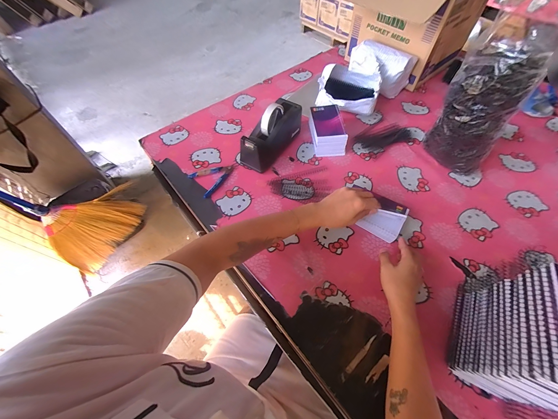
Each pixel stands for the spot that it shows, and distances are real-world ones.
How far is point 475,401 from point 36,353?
583 millimetres

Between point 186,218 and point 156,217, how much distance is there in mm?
1201

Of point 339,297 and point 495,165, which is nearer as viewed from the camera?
point 339,297

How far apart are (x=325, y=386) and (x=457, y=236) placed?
0.431 metres

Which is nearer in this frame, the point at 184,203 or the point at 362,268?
the point at 362,268

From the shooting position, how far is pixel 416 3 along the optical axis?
0.778 m

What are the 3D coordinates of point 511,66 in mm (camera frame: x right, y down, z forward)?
(409, -250, 425)

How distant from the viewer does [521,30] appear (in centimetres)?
149.2

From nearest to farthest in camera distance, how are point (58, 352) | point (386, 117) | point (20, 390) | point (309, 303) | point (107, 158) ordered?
point (20, 390), point (58, 352), point (309, 303), point (386, 117), point (107, 158)

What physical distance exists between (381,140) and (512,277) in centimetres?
46.8

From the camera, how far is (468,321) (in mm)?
411

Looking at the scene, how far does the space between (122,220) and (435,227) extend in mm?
1510

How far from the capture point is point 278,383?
1.744 feet

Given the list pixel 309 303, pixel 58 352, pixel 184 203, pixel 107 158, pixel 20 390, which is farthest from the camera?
pixel 107 158

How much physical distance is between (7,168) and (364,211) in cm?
156.1

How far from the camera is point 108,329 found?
0.231 m

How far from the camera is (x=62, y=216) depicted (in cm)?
111.7

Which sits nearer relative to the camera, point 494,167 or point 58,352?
point 58,352

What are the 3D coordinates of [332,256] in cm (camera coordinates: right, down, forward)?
(11.7, 10.3, 52.7)

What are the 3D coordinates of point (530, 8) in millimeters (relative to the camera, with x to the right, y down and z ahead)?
(1482, -1185, 1427)

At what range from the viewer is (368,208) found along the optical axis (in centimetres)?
50.0

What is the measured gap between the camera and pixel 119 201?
134.0cm

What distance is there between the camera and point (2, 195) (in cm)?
99.9
